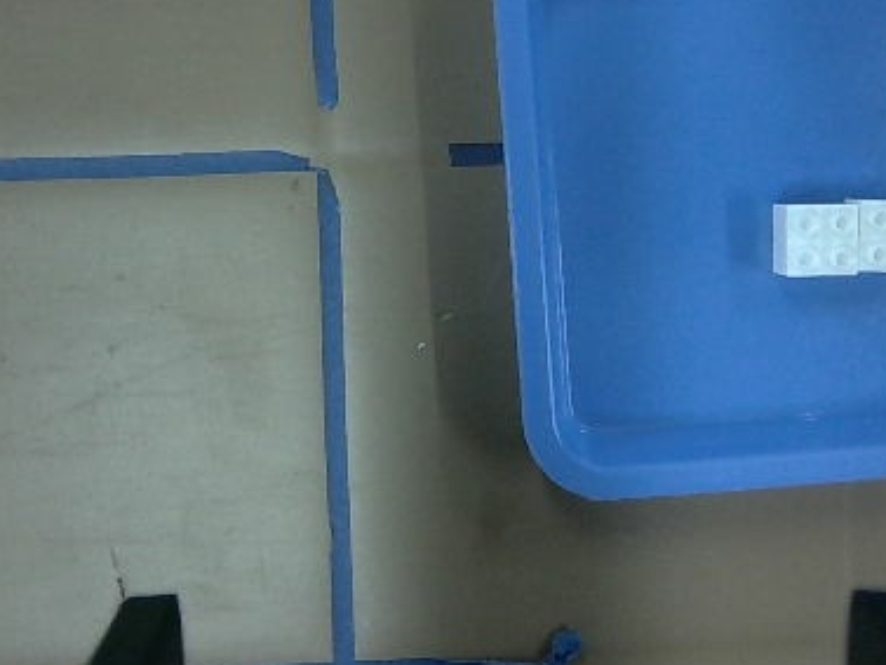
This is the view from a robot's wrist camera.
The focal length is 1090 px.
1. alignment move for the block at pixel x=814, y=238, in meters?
The move is 0.154 meters to the right and 0.009 meters up.
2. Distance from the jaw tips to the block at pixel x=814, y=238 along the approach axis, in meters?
Still 0.331 meters.
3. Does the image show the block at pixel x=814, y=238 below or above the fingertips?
The block at pixel x=814, y=238 appears above the fingertips in the image.
